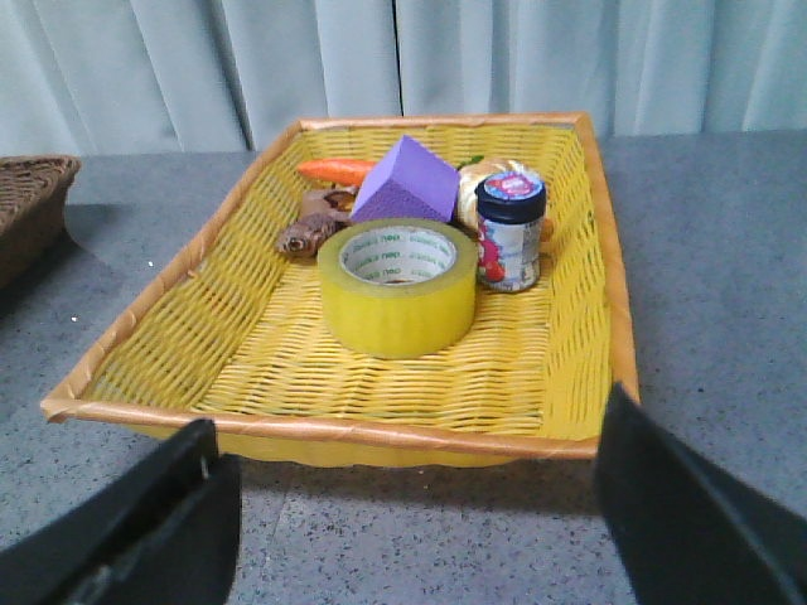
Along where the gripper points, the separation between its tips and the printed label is 322 mm.
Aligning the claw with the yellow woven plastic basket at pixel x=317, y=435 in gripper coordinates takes 42 mm to the left and 95 mm down.
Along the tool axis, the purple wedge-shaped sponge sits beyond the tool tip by 374 mm.
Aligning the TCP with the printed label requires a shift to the right.
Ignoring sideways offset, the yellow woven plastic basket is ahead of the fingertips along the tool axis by 148 mm.
